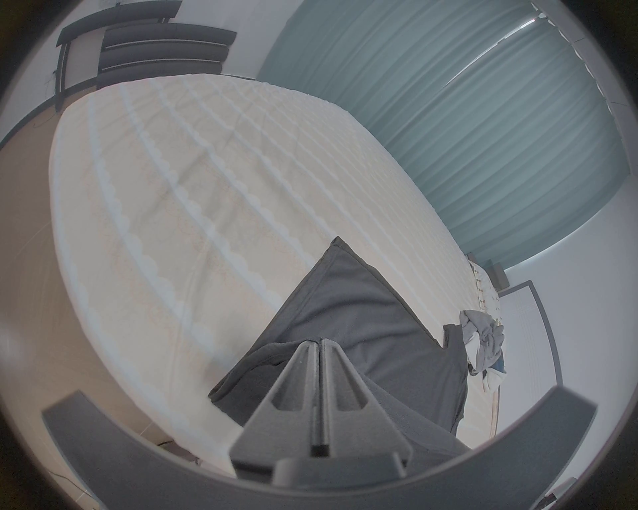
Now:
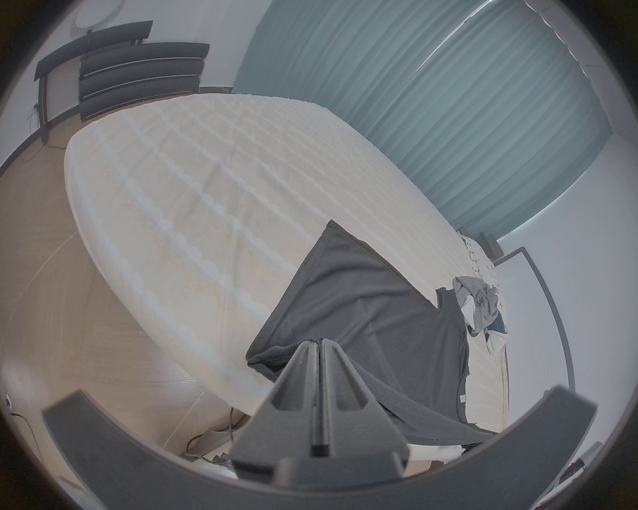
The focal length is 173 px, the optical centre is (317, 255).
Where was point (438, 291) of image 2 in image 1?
[445, 327]
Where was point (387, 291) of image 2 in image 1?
[393, 331]
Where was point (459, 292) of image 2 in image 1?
[465, 328]
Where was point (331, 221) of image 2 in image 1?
[337, 238]
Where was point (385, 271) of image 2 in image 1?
[394, 306]
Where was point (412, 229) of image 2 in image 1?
[425, 253]
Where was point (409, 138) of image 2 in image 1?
[428, 153]
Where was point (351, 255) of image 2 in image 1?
[356, 284]
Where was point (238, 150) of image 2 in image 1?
[236, 138]
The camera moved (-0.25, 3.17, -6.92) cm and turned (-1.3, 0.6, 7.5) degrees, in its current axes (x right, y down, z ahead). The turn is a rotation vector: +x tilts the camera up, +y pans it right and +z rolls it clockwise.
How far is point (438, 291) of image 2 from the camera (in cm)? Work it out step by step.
Match in image 1: (445, 327)
Lens distortion: too large to triangulate
Estimated depth ≈ 46.6 cm
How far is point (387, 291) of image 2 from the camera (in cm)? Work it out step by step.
Match in image 1: (393, 331)
Lens distortion: too large to triangulate
Estimated depth ≈ 33.3 cm
